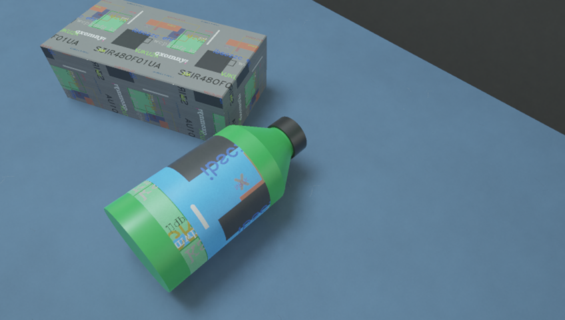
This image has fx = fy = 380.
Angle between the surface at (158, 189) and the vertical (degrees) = 81 degrees
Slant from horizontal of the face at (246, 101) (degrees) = 90 degrees
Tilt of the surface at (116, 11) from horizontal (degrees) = 0 degrees
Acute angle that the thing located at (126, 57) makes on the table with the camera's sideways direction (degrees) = 20 degrees
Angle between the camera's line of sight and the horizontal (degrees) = 51 degrees
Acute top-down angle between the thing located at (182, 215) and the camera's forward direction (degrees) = 41 degrees
